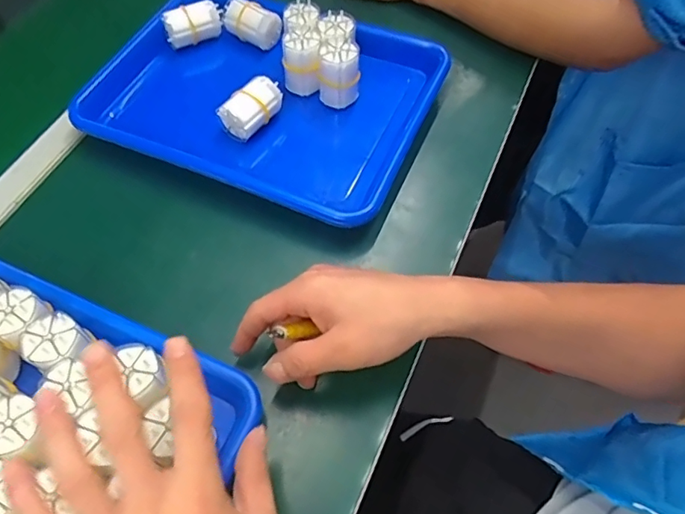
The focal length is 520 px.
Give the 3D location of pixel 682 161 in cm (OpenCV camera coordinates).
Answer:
(39.4, -11.1, 64.2)

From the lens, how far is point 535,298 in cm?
37.2

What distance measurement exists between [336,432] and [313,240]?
0.166m

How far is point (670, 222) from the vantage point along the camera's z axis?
718 millimetres

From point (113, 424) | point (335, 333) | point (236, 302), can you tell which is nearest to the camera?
point (113, 424)

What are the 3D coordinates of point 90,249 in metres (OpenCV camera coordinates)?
(-0.230, -0.007, 0.460)

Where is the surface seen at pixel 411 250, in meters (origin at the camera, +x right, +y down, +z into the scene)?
(0.059, -0.006, 0.461)

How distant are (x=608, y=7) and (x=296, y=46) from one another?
0.963 ft

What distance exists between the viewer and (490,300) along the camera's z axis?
360 millimetres

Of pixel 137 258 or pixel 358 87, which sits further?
pixel 358 87

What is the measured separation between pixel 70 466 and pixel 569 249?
2.510 ft

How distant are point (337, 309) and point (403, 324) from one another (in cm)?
4.4

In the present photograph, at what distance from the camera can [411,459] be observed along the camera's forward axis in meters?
0.526

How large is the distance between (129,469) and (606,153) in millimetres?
685

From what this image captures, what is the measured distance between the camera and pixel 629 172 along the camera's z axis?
669mm

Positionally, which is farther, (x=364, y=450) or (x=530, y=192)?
(x=530, y=192)

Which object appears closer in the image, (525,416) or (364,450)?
(364,450)

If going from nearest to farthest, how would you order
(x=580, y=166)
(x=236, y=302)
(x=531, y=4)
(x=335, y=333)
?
(x=335, y=333)
(x=236, y=302)
(x=531, y=4)
(x=580, y=166)

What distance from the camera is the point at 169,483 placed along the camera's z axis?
0.248 metres

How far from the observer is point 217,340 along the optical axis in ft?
1.379

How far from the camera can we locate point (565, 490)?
460 millimetres

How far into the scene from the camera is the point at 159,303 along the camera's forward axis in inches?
16.92

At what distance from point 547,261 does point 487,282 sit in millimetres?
569
